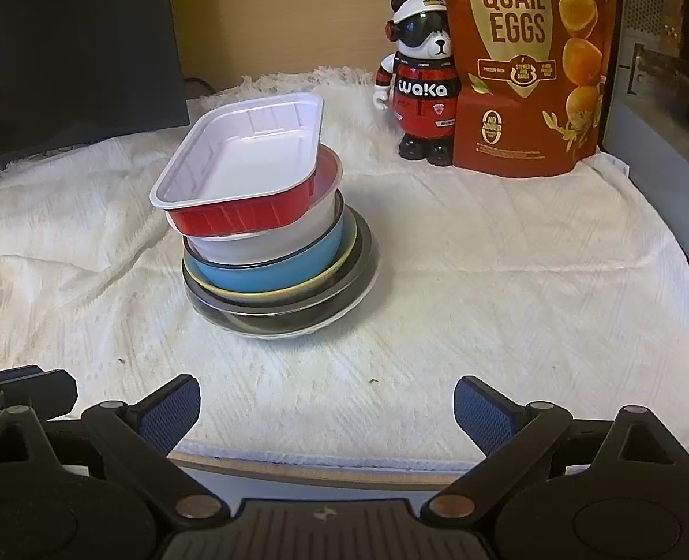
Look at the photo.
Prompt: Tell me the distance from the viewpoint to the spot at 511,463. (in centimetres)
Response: ~6.8 cm

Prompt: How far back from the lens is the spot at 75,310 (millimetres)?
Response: ~418 mm

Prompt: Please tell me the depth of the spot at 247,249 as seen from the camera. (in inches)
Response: ~12.3 in

